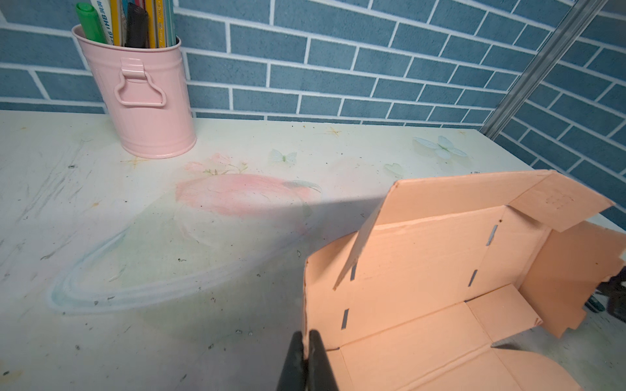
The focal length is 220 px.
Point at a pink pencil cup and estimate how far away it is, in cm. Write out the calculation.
Location: (140, 76)
Endpoints: (104, 100), (182, 66)
Size in pixels = sqrt((182 - 104)**2 + (100 - 66)**2) = 85 px
Real size ~ 9.4 cm
Depth = focal length * real size / size in pixels = 220 * 9.4 / 85 = 24.3 cm
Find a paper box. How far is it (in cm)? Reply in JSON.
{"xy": [477, 257], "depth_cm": 20.2}
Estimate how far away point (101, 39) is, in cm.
21.4
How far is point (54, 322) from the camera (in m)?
0.162
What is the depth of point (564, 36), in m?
0.498
